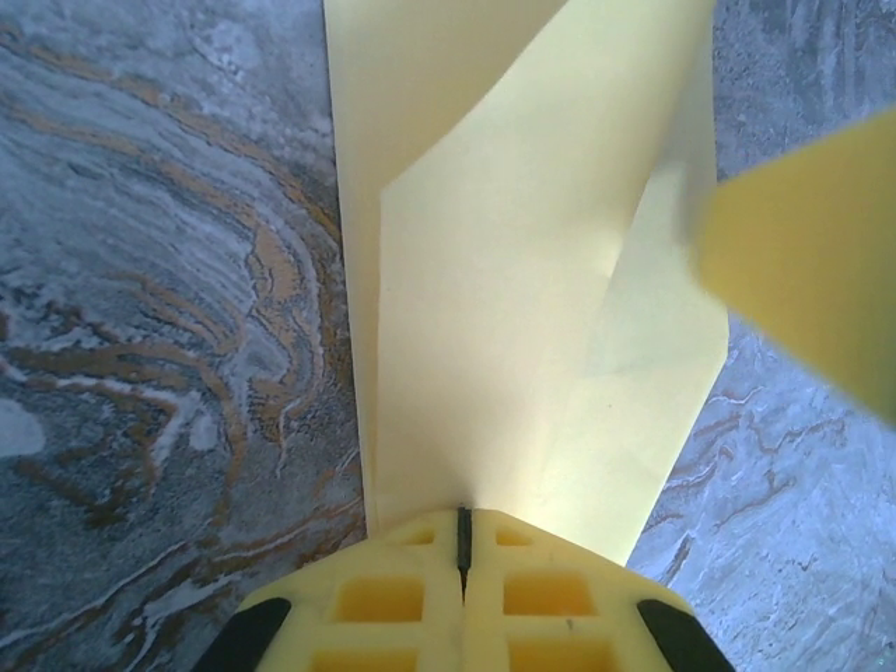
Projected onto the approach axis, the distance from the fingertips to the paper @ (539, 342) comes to 2.1 centimeters.
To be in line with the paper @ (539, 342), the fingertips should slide 1.4 centimeters right.
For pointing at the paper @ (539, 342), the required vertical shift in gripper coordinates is up.
